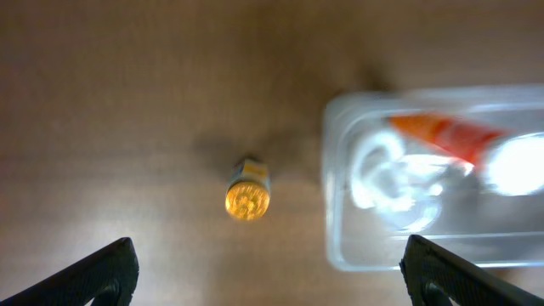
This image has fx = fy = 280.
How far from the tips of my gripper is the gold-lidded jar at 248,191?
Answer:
roughly 5.9 inches
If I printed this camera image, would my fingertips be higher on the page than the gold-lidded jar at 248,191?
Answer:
no
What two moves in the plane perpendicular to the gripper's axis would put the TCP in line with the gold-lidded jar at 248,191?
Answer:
0.8 inches left / 2.6 inches down
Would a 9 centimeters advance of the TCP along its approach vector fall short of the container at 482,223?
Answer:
yes
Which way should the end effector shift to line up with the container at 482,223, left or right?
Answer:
right
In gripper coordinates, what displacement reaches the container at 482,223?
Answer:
9.6 inches right / 5.6 inches down / 7.1 inches forward
